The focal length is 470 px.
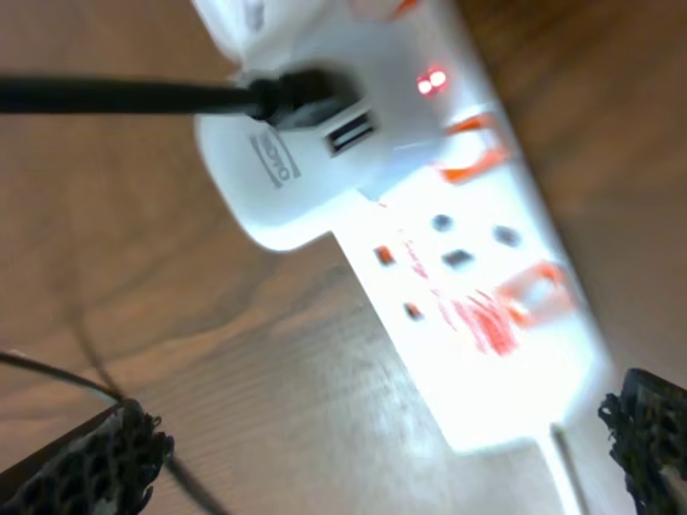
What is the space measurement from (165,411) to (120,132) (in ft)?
0.46

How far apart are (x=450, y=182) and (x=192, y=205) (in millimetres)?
115

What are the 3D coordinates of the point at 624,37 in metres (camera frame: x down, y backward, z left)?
(-0.072, -0.146, -0.092)

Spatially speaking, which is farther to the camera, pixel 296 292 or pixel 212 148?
pixel 296 292

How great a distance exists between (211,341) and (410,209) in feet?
0.40

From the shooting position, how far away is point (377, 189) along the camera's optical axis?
12.6 centimetres

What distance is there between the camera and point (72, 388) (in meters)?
0.26

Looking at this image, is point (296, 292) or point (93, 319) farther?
point (93, 319)

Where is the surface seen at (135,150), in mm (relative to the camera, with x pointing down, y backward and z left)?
(-46, -205, 90)

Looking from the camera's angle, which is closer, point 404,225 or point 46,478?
point 46,478

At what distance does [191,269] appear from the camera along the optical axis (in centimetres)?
21.5

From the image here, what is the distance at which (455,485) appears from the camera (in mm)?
212

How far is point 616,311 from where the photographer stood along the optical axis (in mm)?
171

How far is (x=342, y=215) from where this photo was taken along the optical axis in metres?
0.13

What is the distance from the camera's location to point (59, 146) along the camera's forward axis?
0.704 ft

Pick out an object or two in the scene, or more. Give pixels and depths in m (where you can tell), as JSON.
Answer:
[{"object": "white adapter", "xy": [271, 163], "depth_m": 0.128}, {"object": "small red lamp", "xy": [431, 82]}, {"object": "red switch", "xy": [475, 143], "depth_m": 0.145}]

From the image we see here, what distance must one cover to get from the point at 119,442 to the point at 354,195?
78mm

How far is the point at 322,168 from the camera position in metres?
0.12
